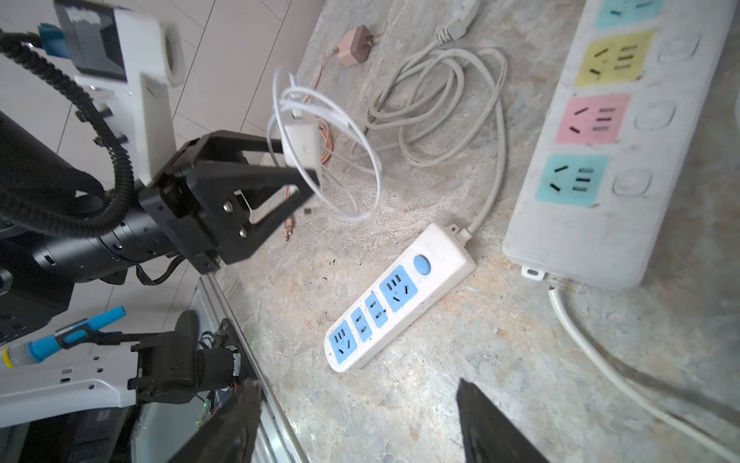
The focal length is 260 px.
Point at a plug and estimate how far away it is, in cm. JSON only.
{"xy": [355, 44], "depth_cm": 40.6}
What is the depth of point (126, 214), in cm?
17.6
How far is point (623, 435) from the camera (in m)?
0.166
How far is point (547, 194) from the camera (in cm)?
19.4
